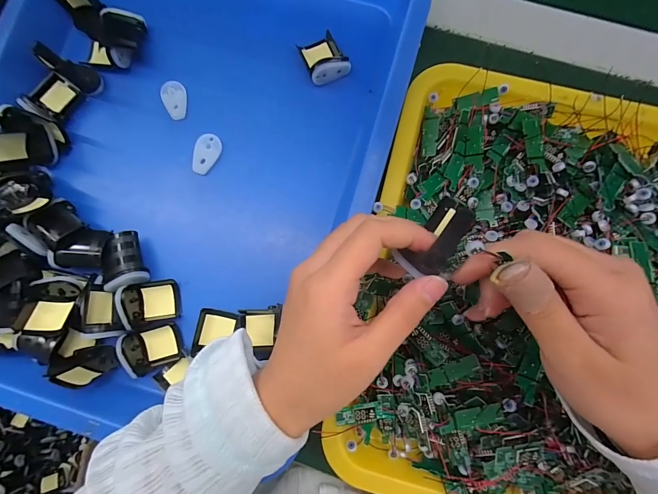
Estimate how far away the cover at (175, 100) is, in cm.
29.5
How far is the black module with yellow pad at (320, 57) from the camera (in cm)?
28.7
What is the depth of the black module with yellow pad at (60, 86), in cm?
28.2
